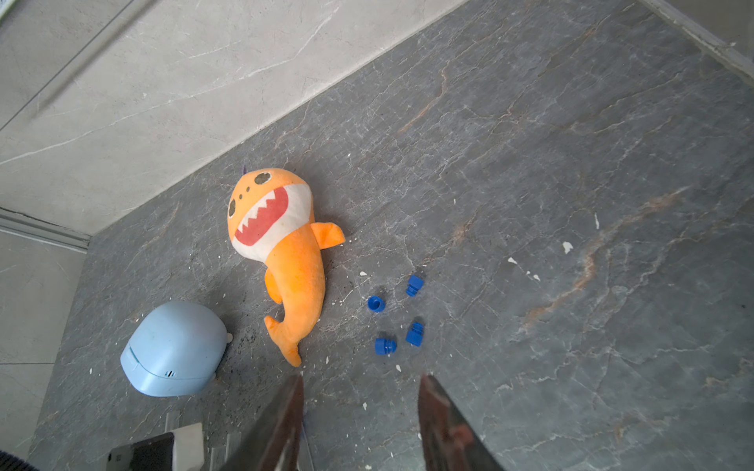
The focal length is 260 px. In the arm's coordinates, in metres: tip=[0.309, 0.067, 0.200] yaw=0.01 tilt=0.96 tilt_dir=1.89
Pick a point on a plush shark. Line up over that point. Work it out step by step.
Plush shark: pixel (286, 245)
Going straight down, the gripper lands at: (444, 375)
Offset right in the picture ≈ -0.149 m
Offset up in the picture ≈ 0.122 m
Picture right, in the arm's axes = (cos(yaw), sin(yaw)) = (cos(0.01), sin(0.01)) = (1.000, 0.010)
Picture up, in the arm's axes = (-sin(yaw), cos(yaw)) = (-0.010, 1.000)
Move = offset right × picture right + offset up × picture up = -0.149 × (1.000, 0.010) + 0.122 × (-0.010, 1.000) = (-0.150, 0.121) m
New position = tip + move = (0.309, 0.067) + (-0.150, 0.121) = (0.159, 0.188) m
Length of the move = √((-0.150)² + 0.121²) = 0.193 m
Lined up before the move (within 0.02 m)? 0.193 ≥ 0.02, so no
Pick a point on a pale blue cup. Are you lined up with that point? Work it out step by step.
Pale blue cup: pixel (175, 351)
Going straight down, the gripper lands at: (444, 375)
Offset right in the picture ≈ -0.282 m
Offset up in the picture ≈ 0.019 m
Picture right, in the arm's axes = (cos(yaw), sin(yaw)) = (cos(0.01), sin(0.01)) = (1.000, 0.010)
Picture up, in the arm's axes = (-sin(yaw), cos(yaw)) = (-0.010, 1.000)
Move = offset right × picture right + offset up × picture up = -0.282 × (1.000, 0.010) + 0.019 × (-0.010, 1.000) = (-0.282, 0.016) m
New position = tip + move = (0.309, 0.067) + (-0.282, 0.016) = (0.027, 0.083) m
Length of the move = √((-0.282)² + 0.016²) = 0.282 m
Lined up (within 0.02 m)? 0.282 ≥ 0.02, so no
